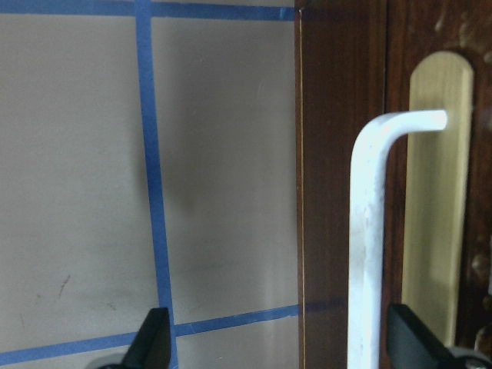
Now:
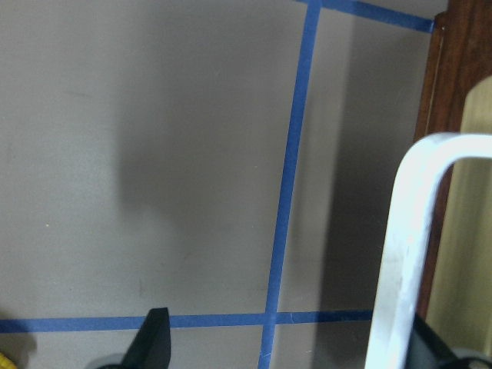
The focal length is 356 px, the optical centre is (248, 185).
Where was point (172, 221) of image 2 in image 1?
[40, 252]
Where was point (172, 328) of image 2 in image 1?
[66, 355]
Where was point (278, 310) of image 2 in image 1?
[176, 322]
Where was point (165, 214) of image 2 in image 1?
[31, 247]
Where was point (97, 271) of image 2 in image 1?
out of view
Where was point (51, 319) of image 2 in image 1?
out of view
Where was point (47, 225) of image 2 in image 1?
out of view
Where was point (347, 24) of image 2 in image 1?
[183, 29]
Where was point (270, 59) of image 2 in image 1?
[108, 78]
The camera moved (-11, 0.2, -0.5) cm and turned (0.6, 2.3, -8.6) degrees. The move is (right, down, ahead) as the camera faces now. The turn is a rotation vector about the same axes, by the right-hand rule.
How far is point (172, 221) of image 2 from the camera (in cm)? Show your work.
In image 1: (40, 252)
Lens distortion: small
Without the rotation = (40, 252) rotated by (-0.6, -2.3, 8.6) degrees = (12, 224)
Disparity in x = 12 - 172 = -160 px
Pixels from centre = 12 - 248 = -236 px
Depth = (focal length * move right - pixels from centre * move ahead) / disparity = (356 * (-11) - (-236) * (-0.5)) / (-160) = (-3916 - 118) / (-160) = -4034 / (-160) = 25.2 cm
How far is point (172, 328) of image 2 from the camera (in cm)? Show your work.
In image 1: (66, 355)
Lens distortion: small
Without the rotation = (66, 355) rotated by (-0.6, -2.3, 8.6) degrees = (22, 333)
Disparity in x = 22 - 172 = -150 px
Pixels from centre = 22 - 248 = -226 px
Depth = (focal length * move right - pixels from centre * move ahead) / disparity = (356 * (-11) - (-226) * (-0.5)) / (-150) = (-3916 - 113) / (-150) = -4029 / (-150) = 26.9 cm
